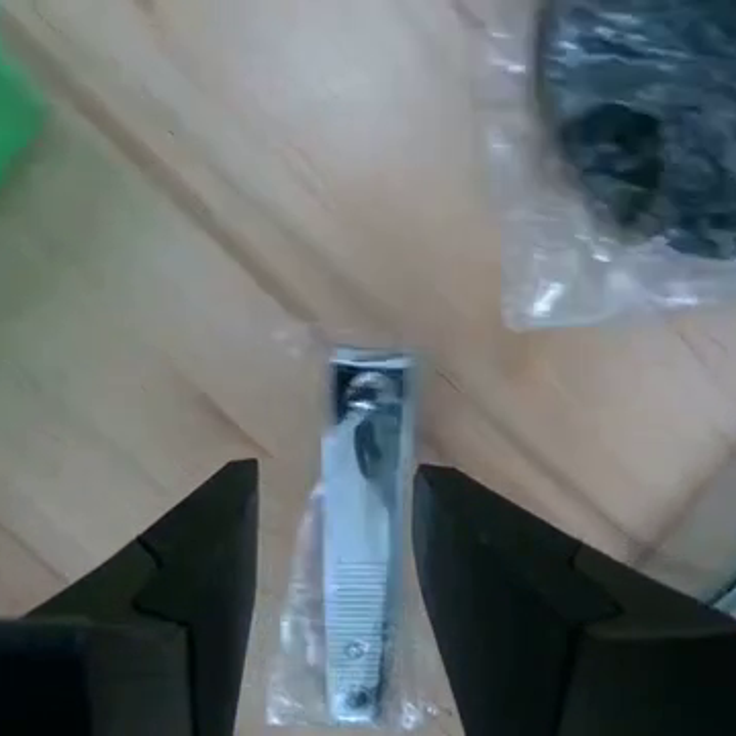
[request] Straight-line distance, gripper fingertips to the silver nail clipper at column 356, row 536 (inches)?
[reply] 1.0
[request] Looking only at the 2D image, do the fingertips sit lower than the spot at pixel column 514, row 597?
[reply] no
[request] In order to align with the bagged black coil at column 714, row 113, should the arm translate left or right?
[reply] right
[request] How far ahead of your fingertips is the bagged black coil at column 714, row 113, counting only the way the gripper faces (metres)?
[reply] 0.027
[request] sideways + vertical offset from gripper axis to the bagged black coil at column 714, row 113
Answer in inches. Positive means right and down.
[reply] 2.6, -2.3
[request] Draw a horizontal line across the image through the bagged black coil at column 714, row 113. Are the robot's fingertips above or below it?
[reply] below
